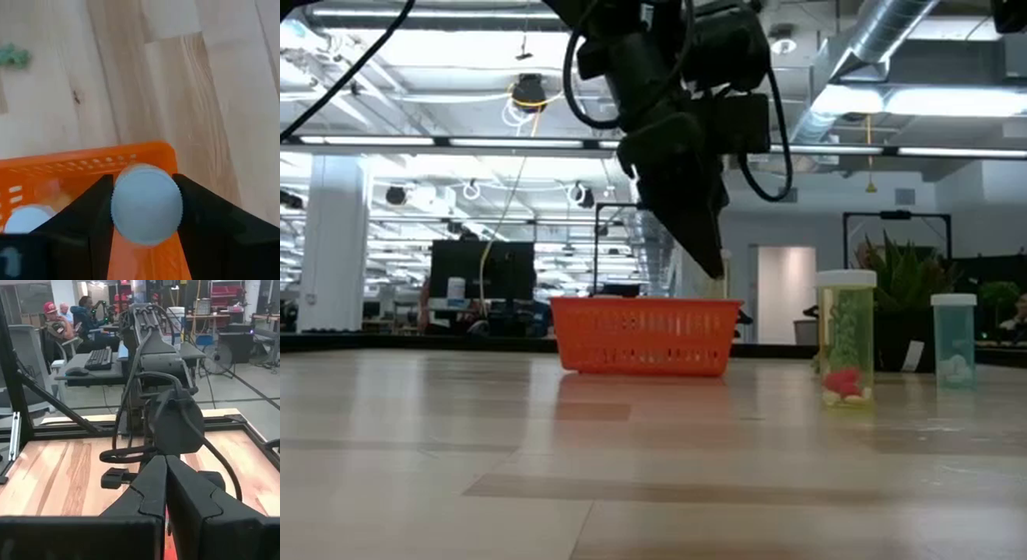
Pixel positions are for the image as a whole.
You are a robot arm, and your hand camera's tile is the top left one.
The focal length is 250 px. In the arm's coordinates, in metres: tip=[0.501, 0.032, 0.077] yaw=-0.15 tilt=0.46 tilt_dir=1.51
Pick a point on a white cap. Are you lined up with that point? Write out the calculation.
White cap: at (146, 204)
Going straight down, the gripper lands at: (146, 186)
Offset right in the image: about -0.001 m
Offset up in the image: about -0.004 m
Image right, in the arm's axes = (cos(yaw), sin(yaw)) = (cos(-0.15), sin(-0.15)) = (0.989, -0.149)
Image up, in the arm's axes = (-sin(yaw), cos(yaw)) = (0.149, 0.989)
Move = offset right * image right + offset up * image up = -0.001 * (0.989, -0.149) + (-0.004) * (0.149, 0.989) = (-0.002, -0.004) m
Target = tip + move = (0.501, 0.032) + (-0.002, -0.004) = (0.499, 0.028) m
Distance to move = sqrt((-0.002)^2 + (-0.004)^2) = 0.004 m
Lined up (within 0.02 m)? 0.004 < 0.02, so yes
